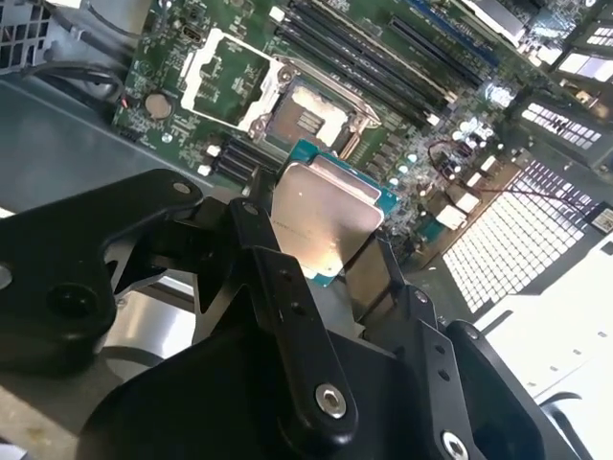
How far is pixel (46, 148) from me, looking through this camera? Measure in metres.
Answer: around 0.279 metres
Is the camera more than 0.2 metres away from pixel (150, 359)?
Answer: yes
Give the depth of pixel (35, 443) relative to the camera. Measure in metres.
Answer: around 0.055 metres
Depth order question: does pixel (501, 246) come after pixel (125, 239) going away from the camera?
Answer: yes
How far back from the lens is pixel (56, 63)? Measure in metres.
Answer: around 0.304 metres
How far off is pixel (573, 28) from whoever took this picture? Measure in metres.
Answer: around 0.284 metres
